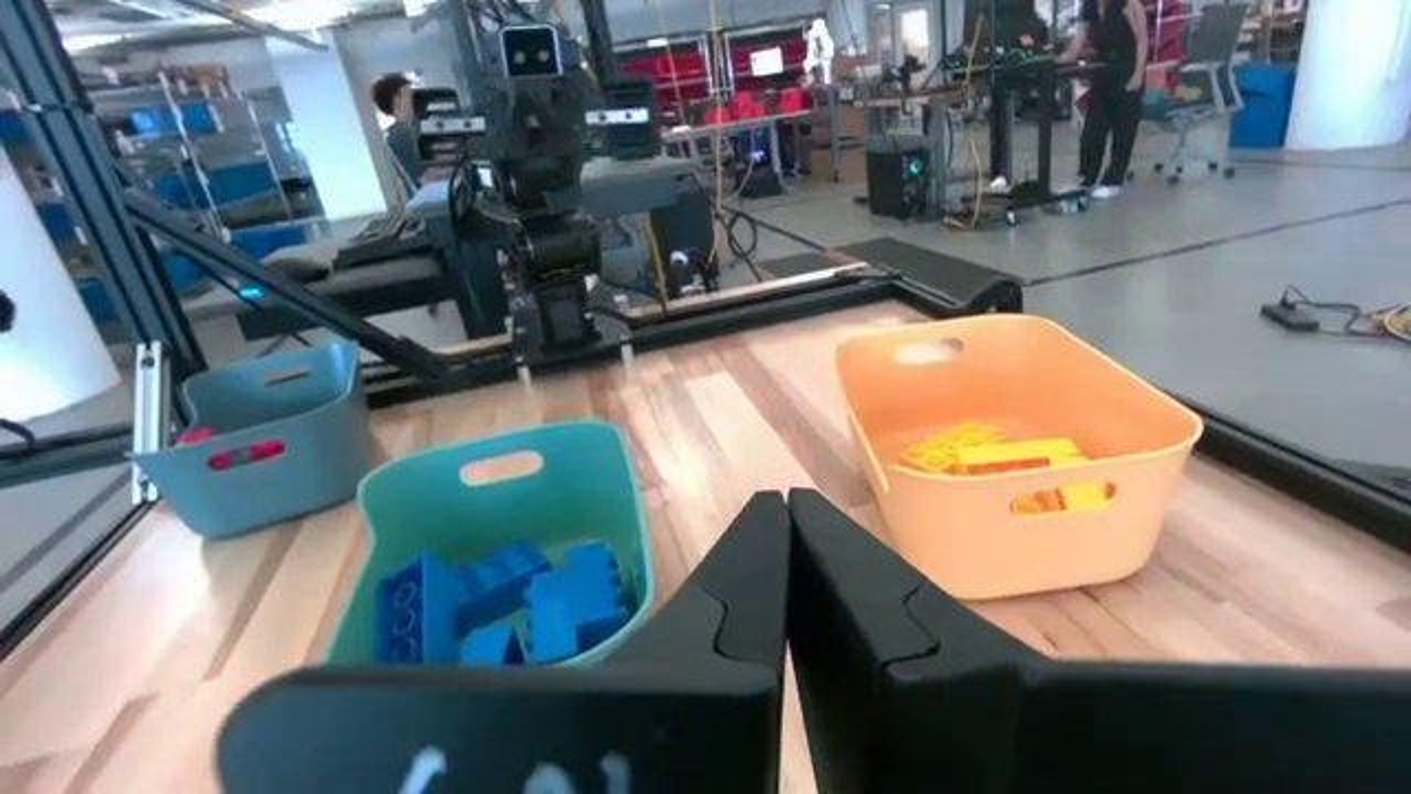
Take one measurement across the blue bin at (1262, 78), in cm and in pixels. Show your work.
Physical size ≈ 52.2 cm
Edge pixels: (1259, 146), (1266, 65)
Size in the image = sqrt((1266 - 1259)^2 + (146 - 65)^2) = 81 px
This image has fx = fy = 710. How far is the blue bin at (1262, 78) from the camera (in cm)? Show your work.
Depth = focal length * physical size / size in the image = 710 * 52.2 / 81 = 457.6 cm
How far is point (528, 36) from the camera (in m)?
0.55
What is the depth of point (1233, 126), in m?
4.93
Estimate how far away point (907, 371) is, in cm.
49.2
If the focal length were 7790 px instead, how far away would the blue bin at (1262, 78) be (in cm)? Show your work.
Depth = focal length * physical size / size in the image = 7790 * 52.2 / 81 = 5020.2 cm
